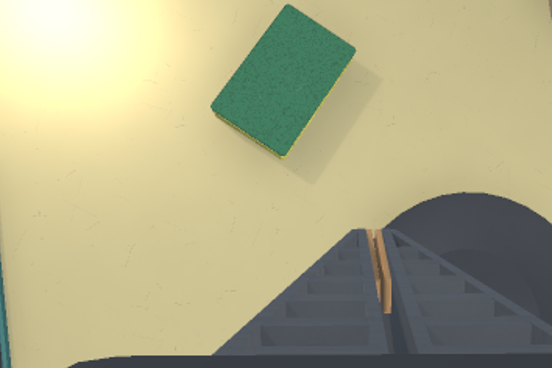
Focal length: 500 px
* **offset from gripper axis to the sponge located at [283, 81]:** Left 5.2 cm and up 2.8 cm.
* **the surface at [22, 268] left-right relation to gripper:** Left.
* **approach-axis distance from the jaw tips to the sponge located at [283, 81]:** 21.5 cm.
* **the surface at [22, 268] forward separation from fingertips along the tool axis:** 17.6 cm.
